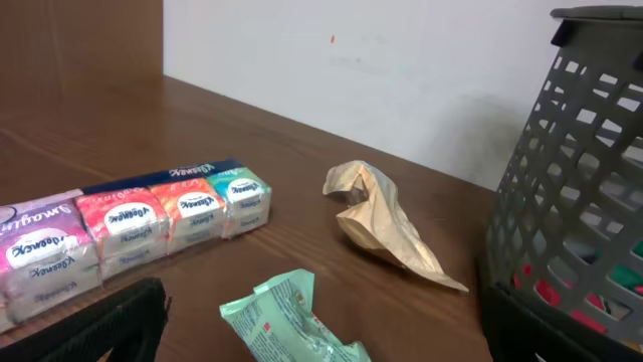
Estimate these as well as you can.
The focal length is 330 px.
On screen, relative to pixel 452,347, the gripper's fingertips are higher.
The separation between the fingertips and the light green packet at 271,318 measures 159 mm.
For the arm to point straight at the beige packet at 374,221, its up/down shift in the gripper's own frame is 117 mm down.
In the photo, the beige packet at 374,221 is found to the right of the gripper.
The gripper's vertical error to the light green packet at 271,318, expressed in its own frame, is 120 mm down.
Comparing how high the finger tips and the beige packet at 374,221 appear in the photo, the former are lower.
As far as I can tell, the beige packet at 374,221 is 344 mm from the camera.
